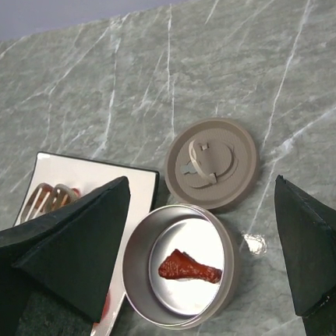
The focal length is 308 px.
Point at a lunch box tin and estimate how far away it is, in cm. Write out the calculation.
Pixel: (131, 266)
Edge pixels: (124, 257), (238, 276)
Apparent size = √((238 - 124)² + (276 - 257)²) = 116 px
True size ≈ 11.8 cm
Distance = focal length · true size / apparent size = 308 · 11.8 / 116 = 31.3 cm
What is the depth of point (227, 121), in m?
0.371
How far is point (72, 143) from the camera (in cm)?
47.3
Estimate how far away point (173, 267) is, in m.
0.317
